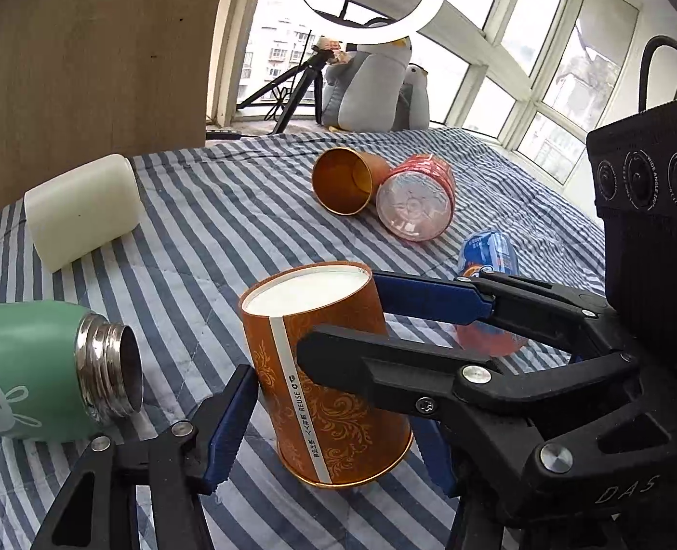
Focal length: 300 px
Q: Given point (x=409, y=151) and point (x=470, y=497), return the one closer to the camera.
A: Pretty sure it's point (x=470, y=497).
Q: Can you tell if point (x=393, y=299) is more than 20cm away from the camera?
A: no
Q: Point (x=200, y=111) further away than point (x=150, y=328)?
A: yes
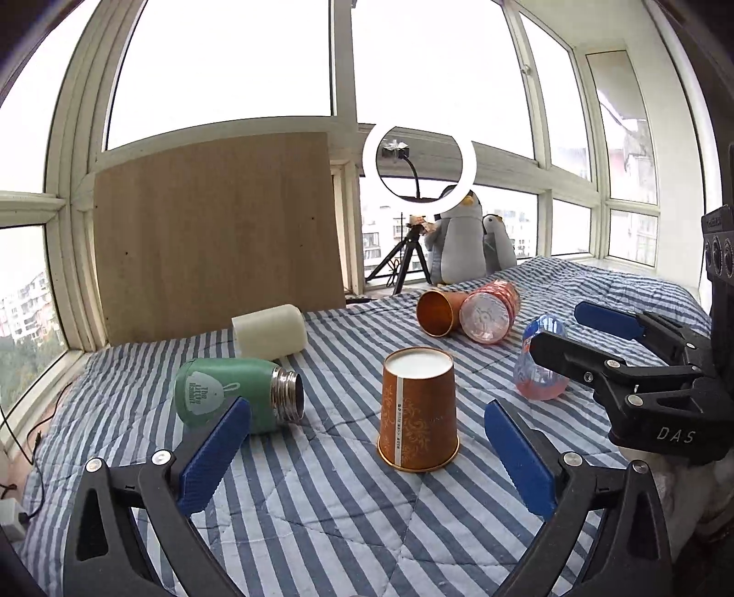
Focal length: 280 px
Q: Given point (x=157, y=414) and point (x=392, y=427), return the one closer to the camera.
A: Pretty sure it's point (x=392, y=427).
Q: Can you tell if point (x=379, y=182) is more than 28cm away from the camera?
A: yes
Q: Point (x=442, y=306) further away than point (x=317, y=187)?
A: no
